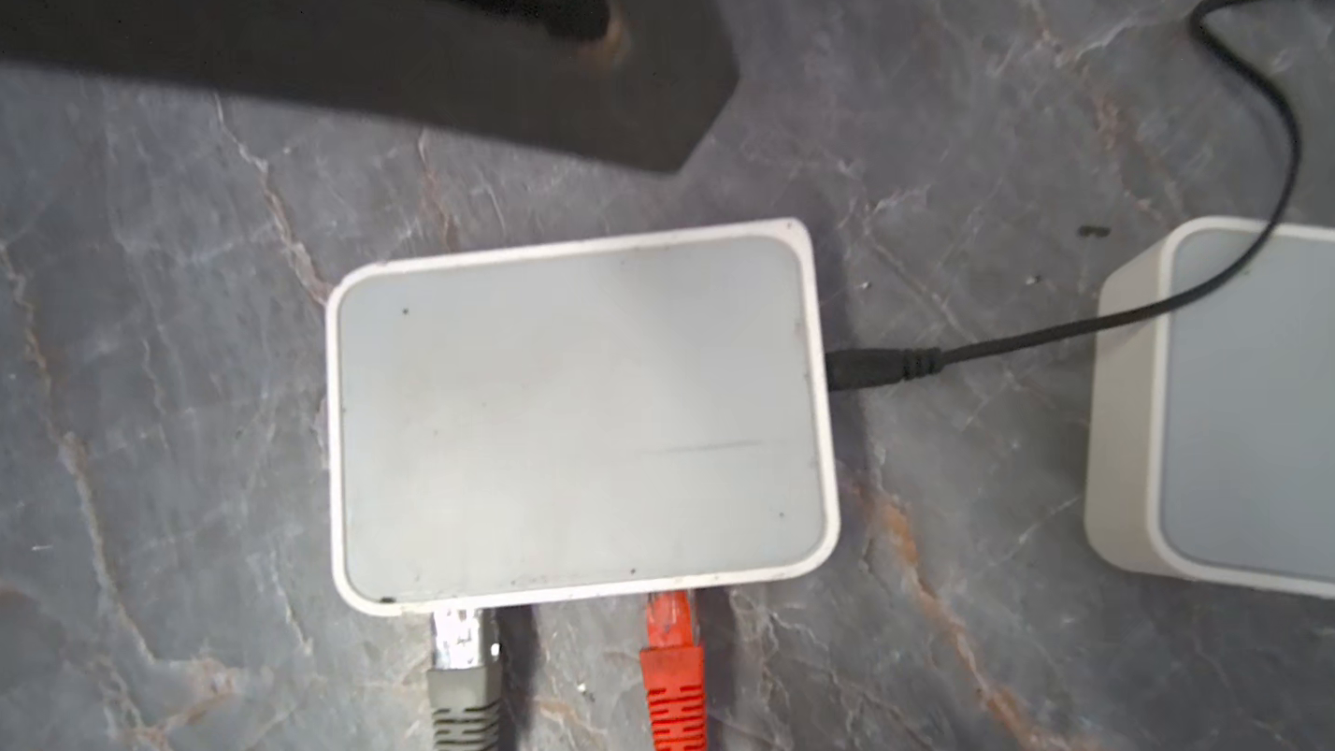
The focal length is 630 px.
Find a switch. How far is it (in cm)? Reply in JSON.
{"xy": [581, 405], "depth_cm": 13.3}
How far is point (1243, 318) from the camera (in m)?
0.13
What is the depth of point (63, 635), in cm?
15.2
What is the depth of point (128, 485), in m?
0.15
